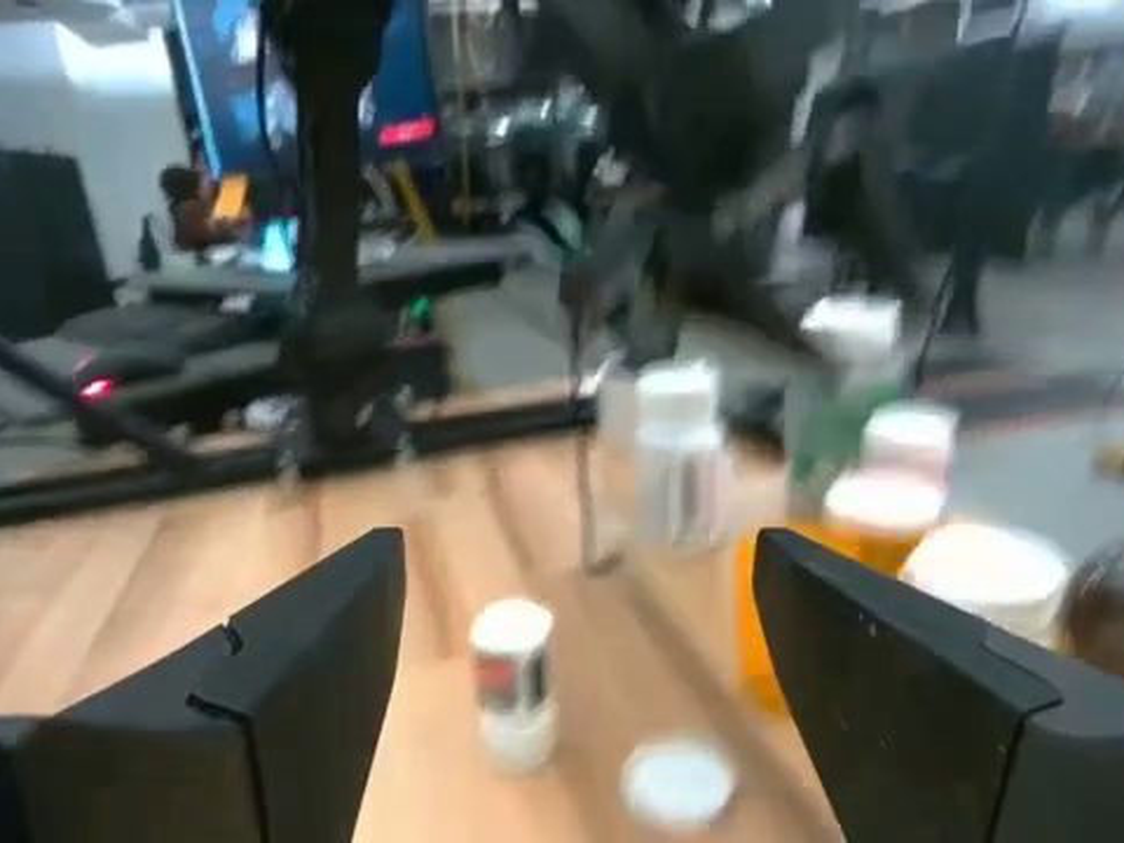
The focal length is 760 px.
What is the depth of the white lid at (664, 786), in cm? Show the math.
Actual span ≈ 4.6 cm
Endpoints: (624, 786), (734, 786)
Span in the image = 734 − 624 = 110 px
Depth = focal length × actual span ÷ span in the image = 760 × 4.6 ÷ 110 = 31.8 cm
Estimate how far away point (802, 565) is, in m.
0.090
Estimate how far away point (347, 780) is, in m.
0.081
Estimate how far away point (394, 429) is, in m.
0.733
